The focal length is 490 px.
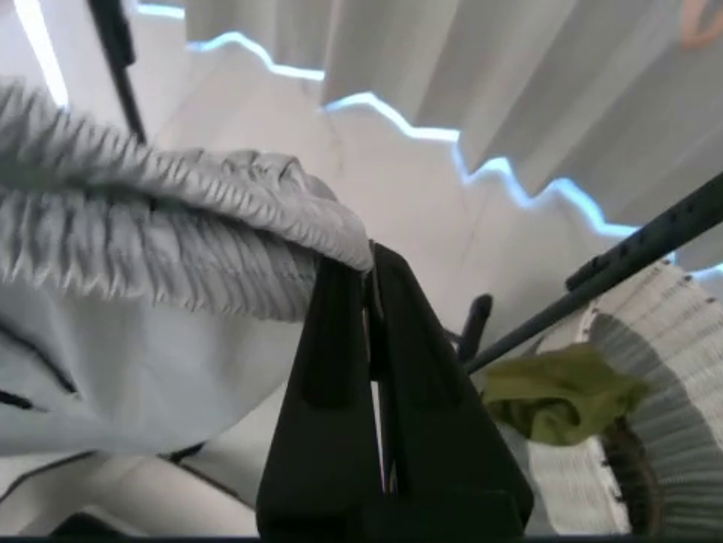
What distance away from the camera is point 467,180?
4.229ft

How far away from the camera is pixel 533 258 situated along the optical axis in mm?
1227

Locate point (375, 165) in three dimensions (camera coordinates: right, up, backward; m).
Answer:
(0.031, 0.271, -1.255)

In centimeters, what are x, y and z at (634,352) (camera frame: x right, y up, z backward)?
(44.9, -13.3, -84.7)

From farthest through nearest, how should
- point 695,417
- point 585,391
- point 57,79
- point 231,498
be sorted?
point 57,79 > point 695,417 > point 231,498 > point 585,391

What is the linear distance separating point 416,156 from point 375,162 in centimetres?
11.4

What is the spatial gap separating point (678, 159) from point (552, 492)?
822 mm

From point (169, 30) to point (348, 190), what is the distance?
0.689m

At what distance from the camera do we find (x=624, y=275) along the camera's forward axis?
575mm

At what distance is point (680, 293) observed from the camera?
0.737m

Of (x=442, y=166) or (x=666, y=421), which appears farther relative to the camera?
(x=442, y=166)

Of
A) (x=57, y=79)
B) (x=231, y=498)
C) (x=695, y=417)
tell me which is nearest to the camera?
(x=231, y=498)

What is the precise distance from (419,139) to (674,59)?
56.5 centimetres

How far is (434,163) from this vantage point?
1293 mm

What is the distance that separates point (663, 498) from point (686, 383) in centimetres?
21.1

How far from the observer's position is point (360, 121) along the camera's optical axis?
51.42 inches

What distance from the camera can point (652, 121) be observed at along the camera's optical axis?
106.1 centimetres

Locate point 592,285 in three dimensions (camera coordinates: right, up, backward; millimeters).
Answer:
(278, -17, -618)

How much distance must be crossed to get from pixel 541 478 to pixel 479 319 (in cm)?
47.6

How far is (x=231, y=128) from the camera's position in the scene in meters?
1.213

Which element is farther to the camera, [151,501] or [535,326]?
[535,326]

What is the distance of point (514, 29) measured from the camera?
102.4 cm
